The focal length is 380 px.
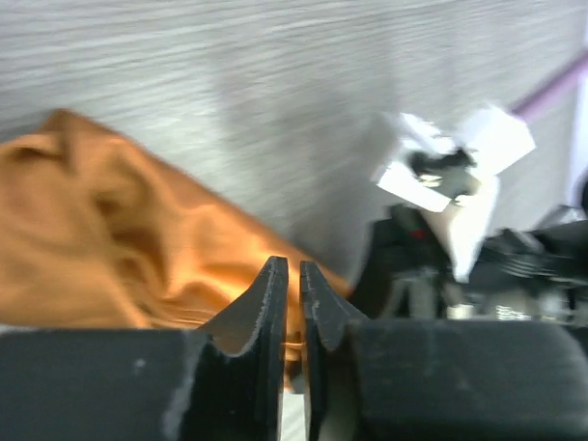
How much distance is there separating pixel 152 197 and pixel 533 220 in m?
0.508

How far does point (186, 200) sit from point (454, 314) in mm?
129

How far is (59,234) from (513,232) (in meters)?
0.219

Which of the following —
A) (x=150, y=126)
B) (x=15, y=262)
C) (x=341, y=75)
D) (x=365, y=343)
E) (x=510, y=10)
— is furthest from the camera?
(x=510, y=10)

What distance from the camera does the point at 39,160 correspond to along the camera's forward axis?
0.434ft

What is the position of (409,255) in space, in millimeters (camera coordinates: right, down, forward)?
(56, 17, 183)

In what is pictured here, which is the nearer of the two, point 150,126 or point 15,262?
point 15,262

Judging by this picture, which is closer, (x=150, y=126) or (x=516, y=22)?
(x=150, y=126)

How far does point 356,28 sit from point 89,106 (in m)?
0.156

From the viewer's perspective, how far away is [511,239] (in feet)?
0.663

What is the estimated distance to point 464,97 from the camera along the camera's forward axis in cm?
31.8

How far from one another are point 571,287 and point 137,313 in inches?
7.96

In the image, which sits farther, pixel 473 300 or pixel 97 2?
pixel 473 300

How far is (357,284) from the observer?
0.225 metres

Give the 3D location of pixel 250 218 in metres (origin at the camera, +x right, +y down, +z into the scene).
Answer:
(-0.023, -0.001, 0.200)

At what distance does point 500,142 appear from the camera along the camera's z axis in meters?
0.144

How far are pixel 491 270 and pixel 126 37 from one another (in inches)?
7.68

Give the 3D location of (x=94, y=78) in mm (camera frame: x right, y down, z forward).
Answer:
(-76, -54, 144)

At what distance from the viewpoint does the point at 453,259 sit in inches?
6.82

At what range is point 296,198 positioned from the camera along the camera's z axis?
8.77 inches

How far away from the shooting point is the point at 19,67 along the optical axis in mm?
130

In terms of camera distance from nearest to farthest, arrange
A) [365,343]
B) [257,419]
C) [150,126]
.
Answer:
[365,343] → [257,419] → [150,126]

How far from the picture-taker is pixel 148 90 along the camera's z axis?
0.157m
